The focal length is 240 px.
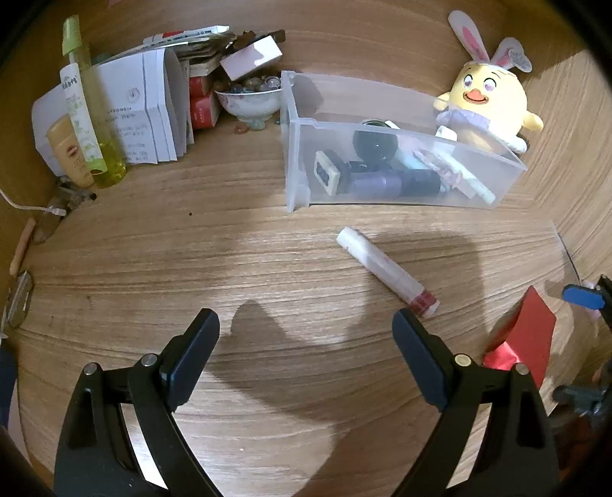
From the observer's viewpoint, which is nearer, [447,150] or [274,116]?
[447,150]

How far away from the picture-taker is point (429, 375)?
0.069 metres

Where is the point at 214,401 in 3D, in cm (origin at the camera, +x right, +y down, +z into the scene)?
(-5.0, 8.3, 10.2)

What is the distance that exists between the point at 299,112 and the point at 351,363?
27.8 cm

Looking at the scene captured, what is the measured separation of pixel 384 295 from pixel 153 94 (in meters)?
0.267

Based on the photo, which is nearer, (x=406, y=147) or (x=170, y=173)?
(x=406, y=147)

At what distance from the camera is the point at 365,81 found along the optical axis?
0.228 meters

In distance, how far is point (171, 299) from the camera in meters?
0.134

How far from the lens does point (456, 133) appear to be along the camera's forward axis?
27.4 cm

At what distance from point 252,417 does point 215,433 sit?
0.024 meters

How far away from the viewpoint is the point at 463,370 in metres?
0.060

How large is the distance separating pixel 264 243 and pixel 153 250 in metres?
0.089

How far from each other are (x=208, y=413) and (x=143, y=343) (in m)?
0.060

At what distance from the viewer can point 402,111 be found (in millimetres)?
267

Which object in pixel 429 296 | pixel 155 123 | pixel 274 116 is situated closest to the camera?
pixel 429 296

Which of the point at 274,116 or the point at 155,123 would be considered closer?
the point at 155,123

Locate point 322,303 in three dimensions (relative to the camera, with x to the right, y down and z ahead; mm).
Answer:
(10, 34, 143)

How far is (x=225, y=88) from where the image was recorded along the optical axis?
0.771ft

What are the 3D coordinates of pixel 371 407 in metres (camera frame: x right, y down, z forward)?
(0.036, 0.088, 0.105)

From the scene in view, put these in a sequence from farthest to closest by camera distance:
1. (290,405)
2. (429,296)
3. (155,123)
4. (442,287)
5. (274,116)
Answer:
(274,116), (155,123), (442,287), (429,296), (290,405)

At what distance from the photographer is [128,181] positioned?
20.3 centimetres

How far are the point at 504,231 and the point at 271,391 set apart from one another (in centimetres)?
28.6

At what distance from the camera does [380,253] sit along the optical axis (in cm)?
15.3
